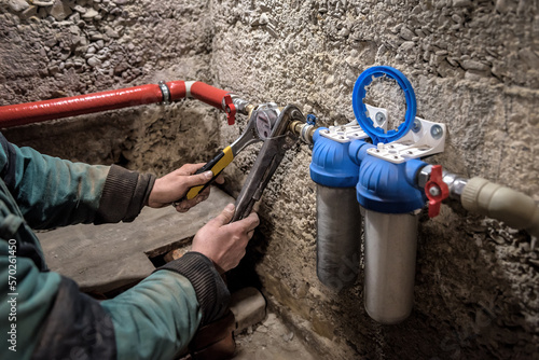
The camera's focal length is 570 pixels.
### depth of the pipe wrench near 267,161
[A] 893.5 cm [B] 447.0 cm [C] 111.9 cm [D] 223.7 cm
C

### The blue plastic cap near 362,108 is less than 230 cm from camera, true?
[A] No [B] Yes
B

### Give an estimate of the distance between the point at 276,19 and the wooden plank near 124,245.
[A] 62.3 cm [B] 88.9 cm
A

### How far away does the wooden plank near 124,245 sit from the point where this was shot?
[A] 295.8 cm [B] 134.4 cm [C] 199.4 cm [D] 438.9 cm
B

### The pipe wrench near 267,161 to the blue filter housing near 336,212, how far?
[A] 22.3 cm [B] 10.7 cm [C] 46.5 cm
A

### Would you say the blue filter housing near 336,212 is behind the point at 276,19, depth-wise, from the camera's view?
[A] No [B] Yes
A

